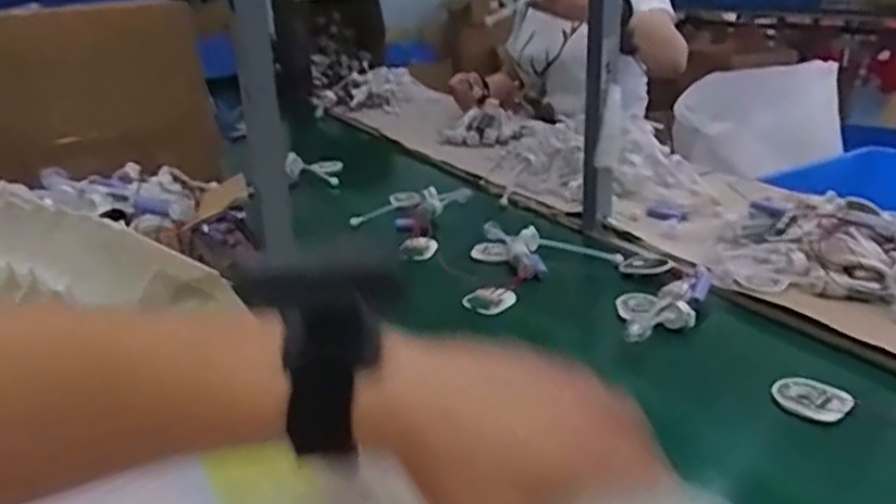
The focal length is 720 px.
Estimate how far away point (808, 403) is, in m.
0.601
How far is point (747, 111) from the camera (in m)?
1.617
